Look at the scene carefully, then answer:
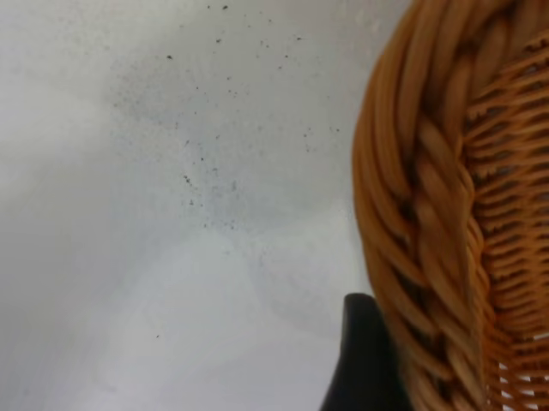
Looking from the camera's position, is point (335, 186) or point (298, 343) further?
point (298, 343)

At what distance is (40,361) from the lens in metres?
0.200

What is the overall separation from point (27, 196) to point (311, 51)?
0.324 ft

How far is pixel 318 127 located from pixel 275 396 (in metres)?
0.116

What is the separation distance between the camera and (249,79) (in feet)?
0.498

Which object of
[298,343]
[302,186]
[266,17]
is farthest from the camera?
[298,343]

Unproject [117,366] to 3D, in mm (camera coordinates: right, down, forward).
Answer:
(-62, 60, 203)

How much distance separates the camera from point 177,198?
169 millimetres

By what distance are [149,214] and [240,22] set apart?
0.067 m

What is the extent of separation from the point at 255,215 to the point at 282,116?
0.035 m

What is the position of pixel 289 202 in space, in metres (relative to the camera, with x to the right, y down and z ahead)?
(0.003, -0.003, 0.171)

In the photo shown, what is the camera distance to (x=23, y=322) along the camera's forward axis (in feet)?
0.624

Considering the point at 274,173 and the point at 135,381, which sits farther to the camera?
the point at 135,381

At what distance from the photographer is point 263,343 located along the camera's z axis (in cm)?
20.1

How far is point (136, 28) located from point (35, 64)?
0.100 ft

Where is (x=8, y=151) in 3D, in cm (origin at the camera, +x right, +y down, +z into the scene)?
(-8.2, -1.8, 15.9)

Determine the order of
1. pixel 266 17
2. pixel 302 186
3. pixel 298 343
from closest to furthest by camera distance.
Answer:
pixel 266 17 → pixel 302 186 → pixel 298 343

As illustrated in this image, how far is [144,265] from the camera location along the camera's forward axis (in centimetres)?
18.1

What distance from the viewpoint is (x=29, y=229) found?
0.566ft

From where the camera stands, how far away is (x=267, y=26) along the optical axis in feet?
0.477

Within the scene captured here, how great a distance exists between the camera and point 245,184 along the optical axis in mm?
167

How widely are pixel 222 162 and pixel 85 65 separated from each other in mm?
47
